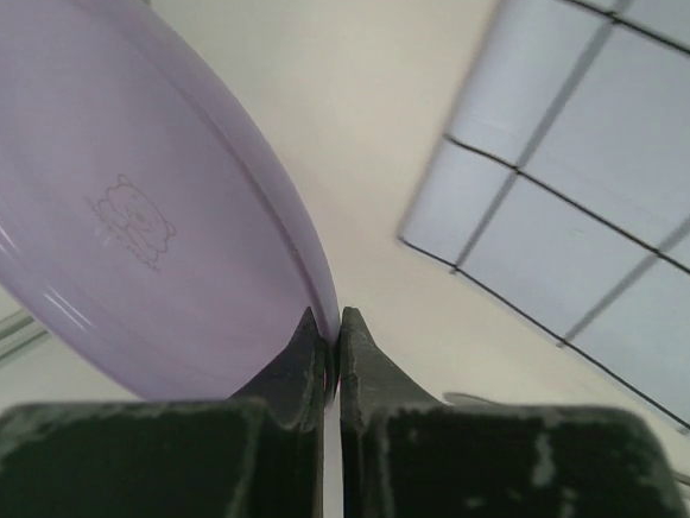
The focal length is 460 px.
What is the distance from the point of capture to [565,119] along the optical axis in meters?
0.23

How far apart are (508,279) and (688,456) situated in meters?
0.15

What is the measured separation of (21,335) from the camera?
19.99 inches

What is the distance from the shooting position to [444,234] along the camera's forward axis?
31.0cm

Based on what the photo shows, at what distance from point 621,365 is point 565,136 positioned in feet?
0.48

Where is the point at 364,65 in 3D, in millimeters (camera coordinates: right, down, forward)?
(12, -119, 283)

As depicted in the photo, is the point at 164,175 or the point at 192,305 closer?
the point at 164,175

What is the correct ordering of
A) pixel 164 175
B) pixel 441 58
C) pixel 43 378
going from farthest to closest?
pixel 43 378 → pixel 441 58 → pixel 164 175

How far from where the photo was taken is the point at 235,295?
0.595ft

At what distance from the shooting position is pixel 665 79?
0.20 metres

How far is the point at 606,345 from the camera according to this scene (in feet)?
0.91

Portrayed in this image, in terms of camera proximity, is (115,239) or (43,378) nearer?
(115,239)

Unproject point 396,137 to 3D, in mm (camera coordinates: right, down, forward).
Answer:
(33, -78, 296)

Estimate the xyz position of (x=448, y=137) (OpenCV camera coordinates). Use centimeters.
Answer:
(6.1, -7.2, 27.4)

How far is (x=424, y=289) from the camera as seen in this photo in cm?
34.5

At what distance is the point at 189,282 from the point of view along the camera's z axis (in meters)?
0.19

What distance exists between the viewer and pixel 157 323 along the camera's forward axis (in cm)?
21.7

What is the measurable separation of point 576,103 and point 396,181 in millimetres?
121

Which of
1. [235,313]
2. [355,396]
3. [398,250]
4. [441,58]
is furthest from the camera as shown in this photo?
[398,250]

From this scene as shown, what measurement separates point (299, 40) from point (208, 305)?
0.20 metres

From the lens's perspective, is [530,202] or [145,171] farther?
[530,202]

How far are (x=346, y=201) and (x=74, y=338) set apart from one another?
0.660 feet

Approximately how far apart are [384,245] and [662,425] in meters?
0.21
